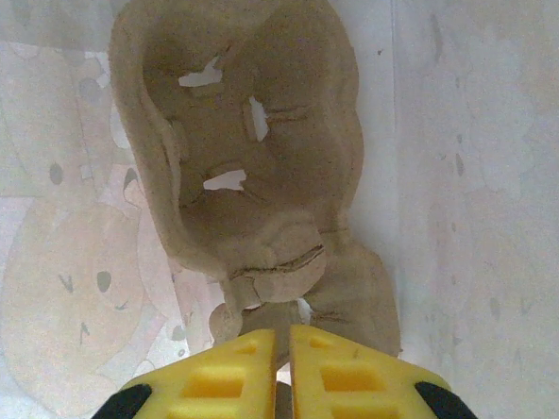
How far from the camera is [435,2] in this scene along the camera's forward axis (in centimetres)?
16.2

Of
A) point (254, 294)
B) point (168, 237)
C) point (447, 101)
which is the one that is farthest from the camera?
point (447, 101)

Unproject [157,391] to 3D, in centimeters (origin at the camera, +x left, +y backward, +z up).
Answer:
(2.1, -6.2, -3.1)

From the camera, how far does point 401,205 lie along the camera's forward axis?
193mm

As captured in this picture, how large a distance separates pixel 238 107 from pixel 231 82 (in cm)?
1.0

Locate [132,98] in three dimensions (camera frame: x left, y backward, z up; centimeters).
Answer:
(3.9, -9.7, 3.0)

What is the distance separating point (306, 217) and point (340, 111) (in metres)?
0.045

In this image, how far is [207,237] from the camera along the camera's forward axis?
0.127m

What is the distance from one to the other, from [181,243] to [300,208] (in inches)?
2.19

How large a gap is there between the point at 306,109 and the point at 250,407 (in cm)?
11.7

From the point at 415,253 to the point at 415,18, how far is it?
117 millimetres

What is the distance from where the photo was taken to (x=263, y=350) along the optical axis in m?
0.077

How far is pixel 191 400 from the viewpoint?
0.059m

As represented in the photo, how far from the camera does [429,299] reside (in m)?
0.209

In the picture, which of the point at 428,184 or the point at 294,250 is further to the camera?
the point at 428,184

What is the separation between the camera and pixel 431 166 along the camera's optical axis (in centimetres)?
18.5

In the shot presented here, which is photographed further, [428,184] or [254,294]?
[428,184]

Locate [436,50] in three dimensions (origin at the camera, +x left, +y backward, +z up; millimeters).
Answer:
(-73, -168, 74)

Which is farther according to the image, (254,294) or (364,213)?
(364,213)

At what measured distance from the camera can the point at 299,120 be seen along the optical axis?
151mm

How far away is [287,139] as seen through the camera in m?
0.157

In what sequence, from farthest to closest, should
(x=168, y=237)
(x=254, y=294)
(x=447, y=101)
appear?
(x=447, y=101) > (x=254, y=294) > (x=168, y=237)

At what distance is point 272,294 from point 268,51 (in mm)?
92
